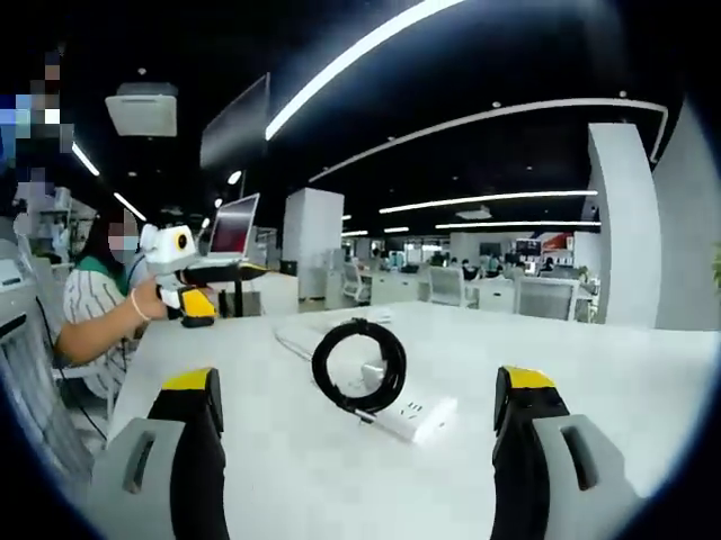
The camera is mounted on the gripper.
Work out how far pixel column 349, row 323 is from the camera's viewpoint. I'd say 22.3 centimetres.
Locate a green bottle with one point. There isn't a green bottle in this view.
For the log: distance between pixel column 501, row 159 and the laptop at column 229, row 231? Looks like 381.6 centimetres.
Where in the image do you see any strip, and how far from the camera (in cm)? column 411, row 415, 21.9 centimetres
